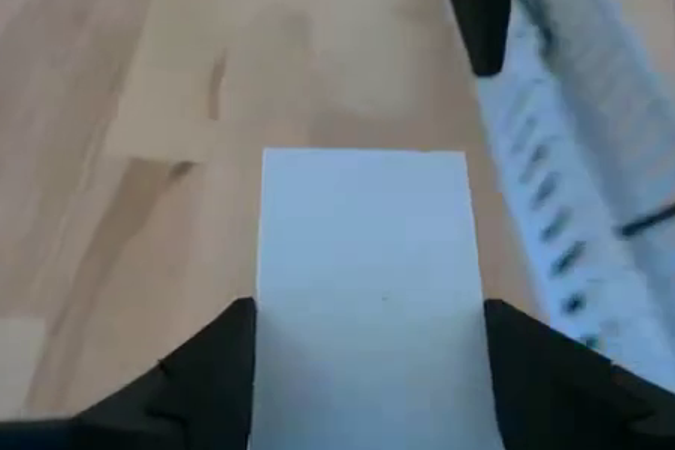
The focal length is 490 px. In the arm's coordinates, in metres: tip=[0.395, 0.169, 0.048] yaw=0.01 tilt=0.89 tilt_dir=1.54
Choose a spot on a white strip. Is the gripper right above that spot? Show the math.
White strip: at (375, 443)
Spot straight below the gripper: (381, 330)
Gap right in the image: about -0.002 m
Gap up in the image: about -0.024 m
Image right, in the arm's axes = (cos(yaw), sin(yaw)) = (cos(0.01), sin(0.01)) = (1.000, 0.010)
Image up, in the arm's axes = (-sin(yaw), cos(yaw)) = (-0.010, 1.000)
Move = gap right * image right + gap up * image up = -0.002 * (1.000, 0.010) + (-0.024) * (-0.010, 1.000) = (-0.002, -0.024) m
Goal = tip + move = (0.395, 0.169) + (-0.002, -0.024) = (0.393, 0.145) m
Length of the move = sqrt((-0.002)^2 + (-0.024)^2) = 0.024 m
Lined up (within 0.02 m)? 0.024 >= 0.02, so no
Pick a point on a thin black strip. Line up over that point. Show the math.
Thin black strip: at (639, 223)
Spot straight below the gripper: (381, 330)
Gap right in the image: about 0.123 m
Gap up in the image: about 0.074 m
Image right, in the arm's axes = (cos(yaw), sin(yaw)) = (cos(0.01), sin(0.01)) = (1.000, 0.010)
Image up, in the arm's axes = (-sin(yaw), cos(yaw)) = (-0.010, 1.000)
Move = gap right * image right + gap up * image up = 0.123 * (1.000, 0.010) + 0.074 * (-0.010, 1.000) = (0.122, 0.075) m
Goal = tip + move = (0.395, 0.169) + (0.122, 0.075) = (0.517, 0.244) m
Length of the move = sqrt(0.122^2 + 0.075^2) = 0.143 m
Lined up to begin with (within 0.02 m)? 0.143 >= 0.02, so no
